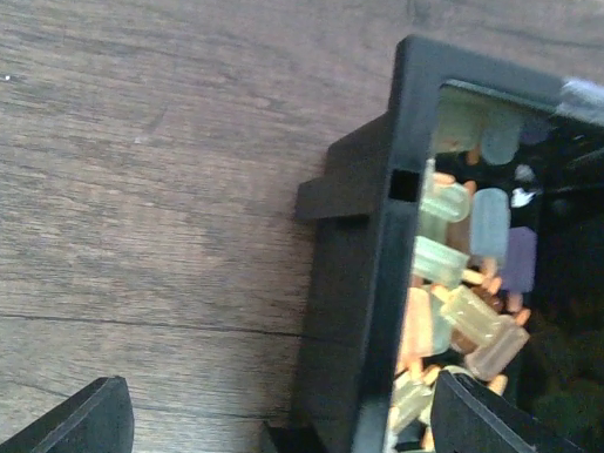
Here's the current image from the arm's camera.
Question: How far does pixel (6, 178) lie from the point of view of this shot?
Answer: Estimated at 151 millimeters.

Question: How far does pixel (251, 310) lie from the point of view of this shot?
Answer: Estimated at 173 millimeters.

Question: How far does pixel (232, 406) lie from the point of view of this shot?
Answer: Estimated at 171 millimeters.

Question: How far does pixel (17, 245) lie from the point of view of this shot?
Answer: Estimated at 152 millimeters.

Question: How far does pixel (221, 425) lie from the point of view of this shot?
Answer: Estimated at 169 millimeters.

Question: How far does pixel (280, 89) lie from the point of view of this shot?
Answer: Estimated at 178 millimeters.

